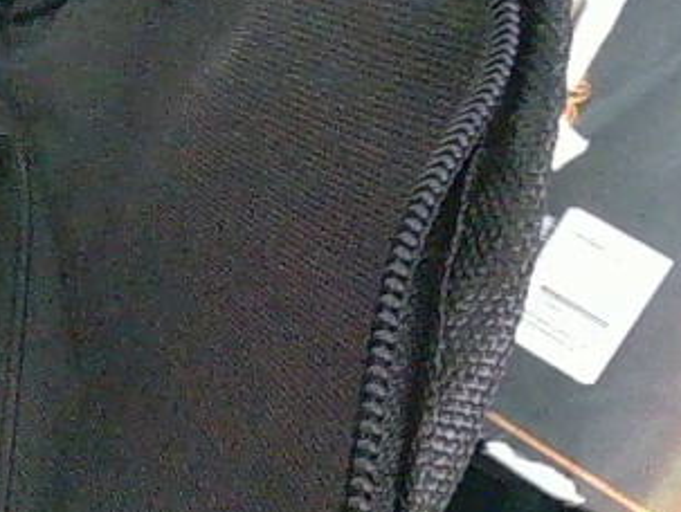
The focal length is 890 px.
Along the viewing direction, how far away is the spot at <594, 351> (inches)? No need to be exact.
Estimated at 8 inches.

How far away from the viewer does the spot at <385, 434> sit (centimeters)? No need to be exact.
Its depth is about 8 centimeters.

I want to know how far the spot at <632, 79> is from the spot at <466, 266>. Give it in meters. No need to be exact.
About 0.12 meters.

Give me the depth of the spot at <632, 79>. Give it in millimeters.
197 millimeters from the camera.

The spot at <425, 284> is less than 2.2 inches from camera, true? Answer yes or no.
no

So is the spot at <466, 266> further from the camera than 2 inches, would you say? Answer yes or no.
yes

